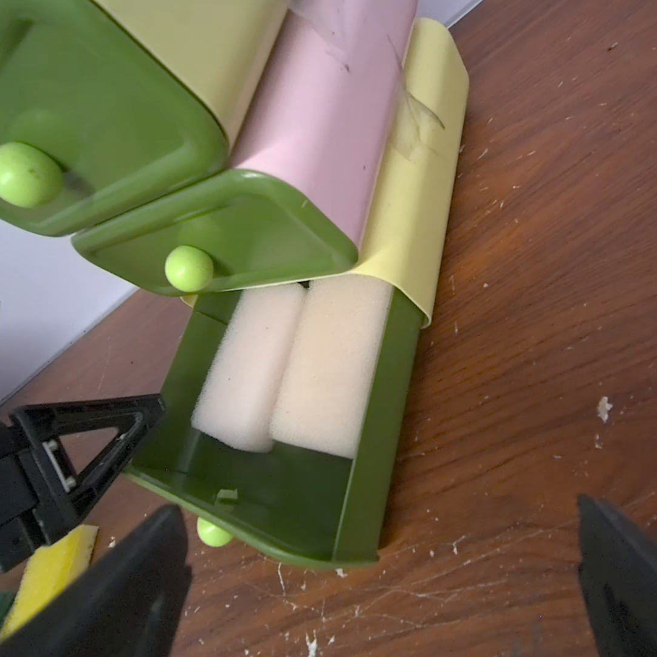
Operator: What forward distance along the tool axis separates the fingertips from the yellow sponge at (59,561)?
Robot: 150 mm
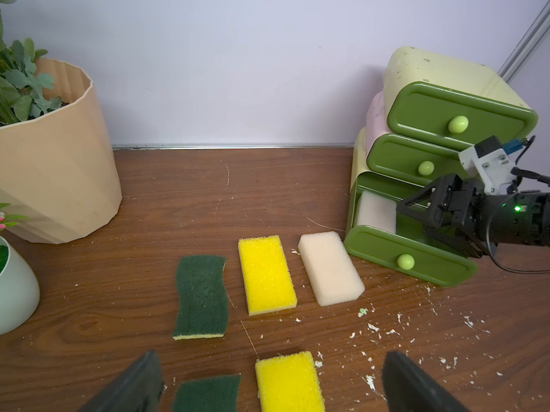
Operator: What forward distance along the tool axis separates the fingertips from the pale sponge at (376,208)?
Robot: 351 mm
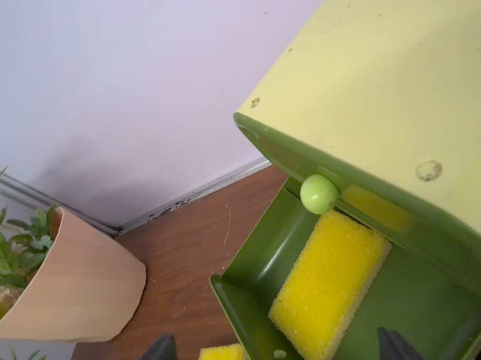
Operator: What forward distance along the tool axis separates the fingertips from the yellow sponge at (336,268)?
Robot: 151 mm
